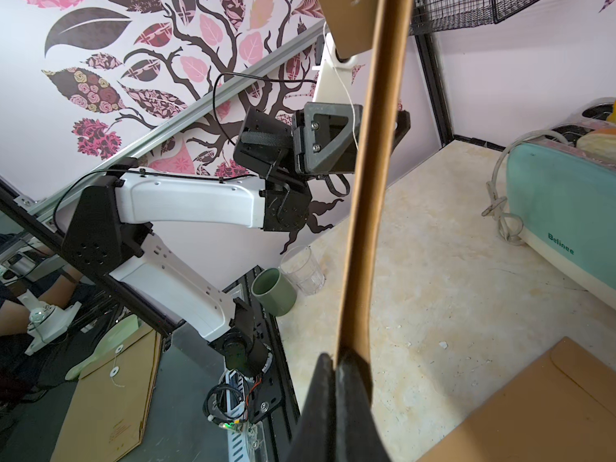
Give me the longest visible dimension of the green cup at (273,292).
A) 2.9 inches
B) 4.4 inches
B
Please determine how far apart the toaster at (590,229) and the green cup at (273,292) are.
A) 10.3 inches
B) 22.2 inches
B
